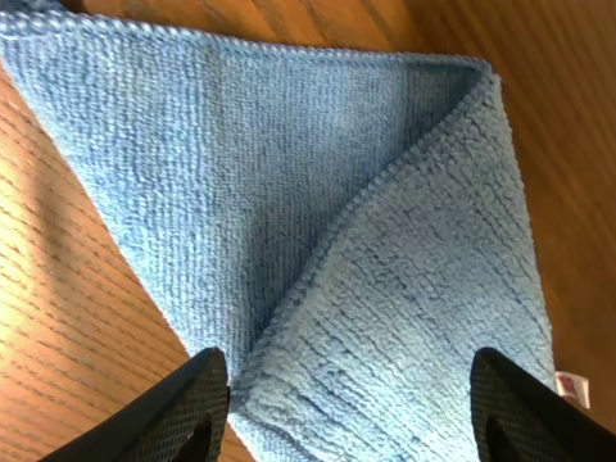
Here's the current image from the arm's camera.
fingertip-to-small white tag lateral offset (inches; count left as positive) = -4.7
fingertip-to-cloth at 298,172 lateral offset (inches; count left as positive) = +0.6
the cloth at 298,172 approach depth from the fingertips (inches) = 2.3
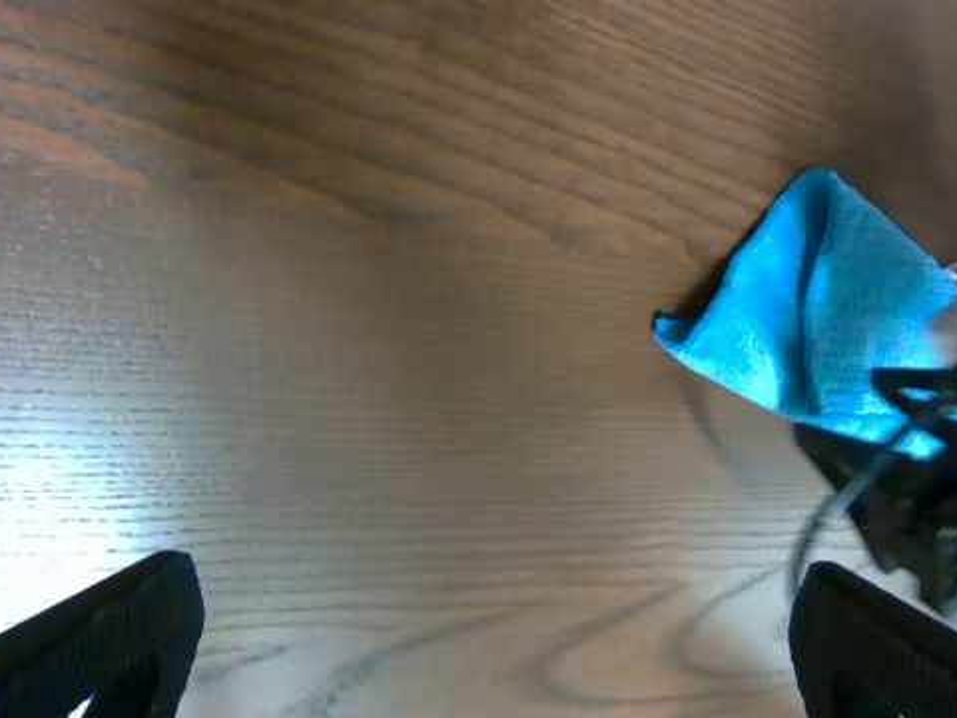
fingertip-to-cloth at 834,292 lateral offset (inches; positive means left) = -7.6
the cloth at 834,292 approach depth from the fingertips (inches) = 10.7
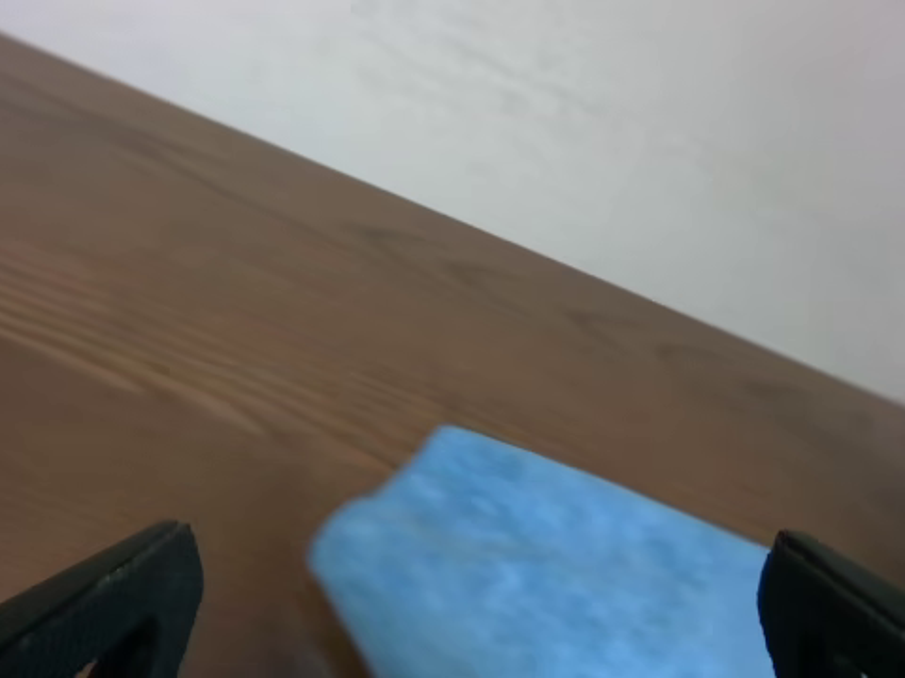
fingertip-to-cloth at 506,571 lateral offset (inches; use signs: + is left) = -0.6
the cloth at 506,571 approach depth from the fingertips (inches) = 5.4
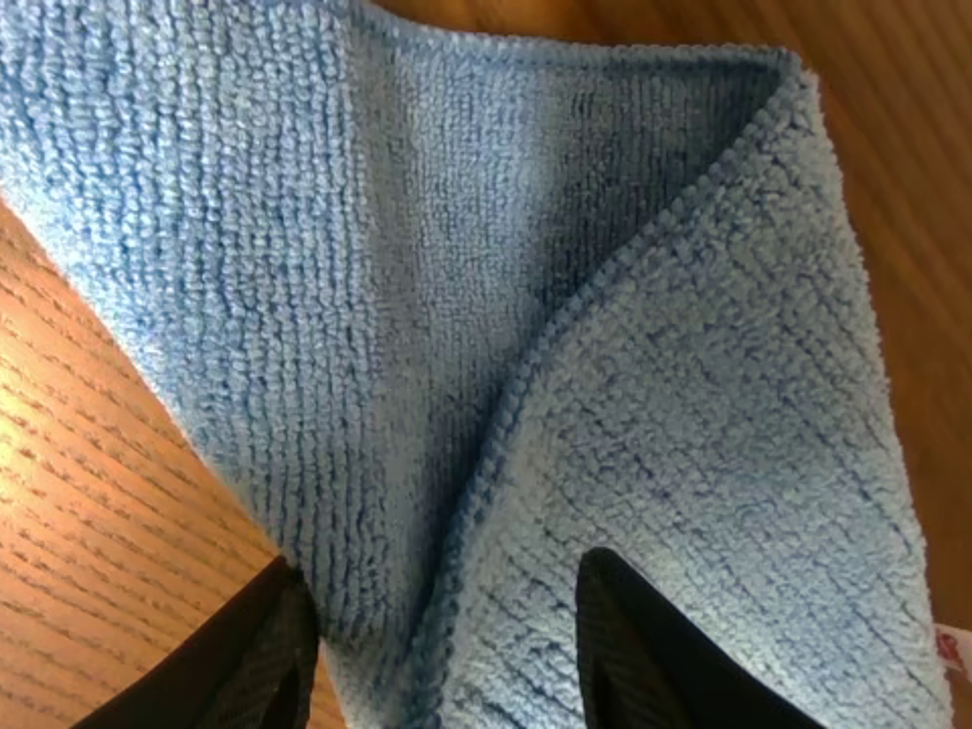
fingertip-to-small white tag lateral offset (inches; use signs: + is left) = -5.8
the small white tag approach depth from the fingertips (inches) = 2.5
